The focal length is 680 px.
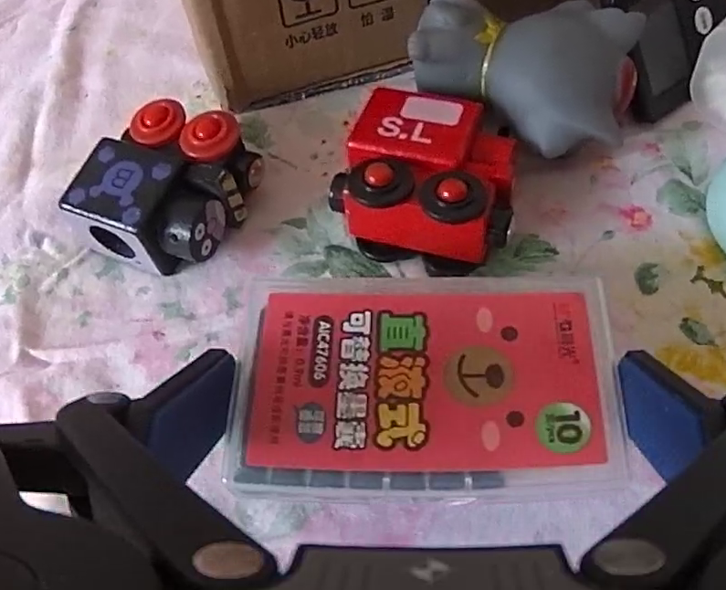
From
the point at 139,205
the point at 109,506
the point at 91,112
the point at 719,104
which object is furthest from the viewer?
the point at 91,112

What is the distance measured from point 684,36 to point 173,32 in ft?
0.711

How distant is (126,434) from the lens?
0.090 m

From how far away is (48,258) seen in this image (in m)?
0.217

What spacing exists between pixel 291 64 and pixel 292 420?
0.140 m

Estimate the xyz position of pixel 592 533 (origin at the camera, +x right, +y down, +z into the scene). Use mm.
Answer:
(55, 61, 155)

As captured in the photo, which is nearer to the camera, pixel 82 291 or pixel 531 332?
pixel 531 332

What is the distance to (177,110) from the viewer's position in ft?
0.684

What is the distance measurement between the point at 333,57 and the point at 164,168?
3.09 inches

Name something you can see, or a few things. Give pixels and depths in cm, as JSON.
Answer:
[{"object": "red toy train", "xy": [428, 180], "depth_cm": 18.4}, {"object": "flowered bedspread", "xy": [8, 244], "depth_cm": 22.1}, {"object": "red-labelled refill case", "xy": [433, 395], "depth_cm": 14.4}, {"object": "grey toy", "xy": [529, 70], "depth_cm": 19.6}]

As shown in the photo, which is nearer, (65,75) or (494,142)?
(494,142)

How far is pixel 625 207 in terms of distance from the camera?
20.7cm

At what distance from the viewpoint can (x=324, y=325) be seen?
15.5 centimetres

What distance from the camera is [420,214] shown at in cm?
18.4

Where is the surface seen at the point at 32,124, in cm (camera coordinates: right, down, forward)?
(-14.0, -6.6, 25.5)

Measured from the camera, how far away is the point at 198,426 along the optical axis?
13.2 centimetres

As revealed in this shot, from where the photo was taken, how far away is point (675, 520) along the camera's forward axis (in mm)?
66

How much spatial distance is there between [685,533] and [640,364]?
2.81 inches
